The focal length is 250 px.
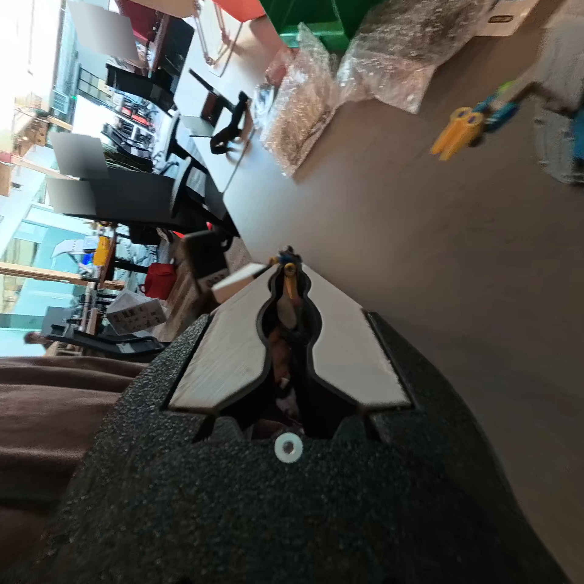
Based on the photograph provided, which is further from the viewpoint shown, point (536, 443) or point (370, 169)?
point (370, 169)

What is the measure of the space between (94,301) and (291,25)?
4702 millimetres

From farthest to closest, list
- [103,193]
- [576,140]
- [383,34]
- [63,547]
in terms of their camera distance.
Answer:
[103,193], [383,34], [576,140], [63,547]

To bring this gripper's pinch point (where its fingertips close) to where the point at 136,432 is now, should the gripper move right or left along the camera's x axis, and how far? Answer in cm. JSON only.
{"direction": "left", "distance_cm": 3.6}

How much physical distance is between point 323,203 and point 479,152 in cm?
17.6

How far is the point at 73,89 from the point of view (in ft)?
14.368

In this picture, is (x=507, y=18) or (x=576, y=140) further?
(x=507, y=18)

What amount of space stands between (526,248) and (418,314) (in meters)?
0.089

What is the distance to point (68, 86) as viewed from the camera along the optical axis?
14.285ft

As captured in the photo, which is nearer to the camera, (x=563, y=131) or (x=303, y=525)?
(x=303, y=525)

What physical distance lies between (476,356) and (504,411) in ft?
0.128

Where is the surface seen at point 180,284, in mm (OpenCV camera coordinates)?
(-1327, -93, 2924)

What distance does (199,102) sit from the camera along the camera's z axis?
95.0 cm

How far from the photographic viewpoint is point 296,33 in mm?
380

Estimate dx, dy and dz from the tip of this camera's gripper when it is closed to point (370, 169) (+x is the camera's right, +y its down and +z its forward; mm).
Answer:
(94, -132, 141)

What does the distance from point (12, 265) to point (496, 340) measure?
6.756m

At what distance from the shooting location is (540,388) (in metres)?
0.161

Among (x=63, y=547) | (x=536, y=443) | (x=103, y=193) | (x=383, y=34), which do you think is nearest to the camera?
(x=63, y=547)

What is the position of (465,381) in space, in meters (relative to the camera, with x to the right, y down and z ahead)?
(0.136, 0.070, 0.191)

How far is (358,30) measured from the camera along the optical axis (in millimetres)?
281

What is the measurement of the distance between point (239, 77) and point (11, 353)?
597.2cm

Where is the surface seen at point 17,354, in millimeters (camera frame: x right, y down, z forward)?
(-4614, 1045, 4118)

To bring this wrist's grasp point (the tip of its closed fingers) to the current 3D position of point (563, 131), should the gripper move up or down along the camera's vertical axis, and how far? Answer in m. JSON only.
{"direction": "up", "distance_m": 0.069}

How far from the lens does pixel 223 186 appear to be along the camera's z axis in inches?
24.31

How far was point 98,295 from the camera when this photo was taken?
162.51 inches

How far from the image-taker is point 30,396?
28.8cm

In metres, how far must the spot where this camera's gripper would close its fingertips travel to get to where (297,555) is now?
0.127
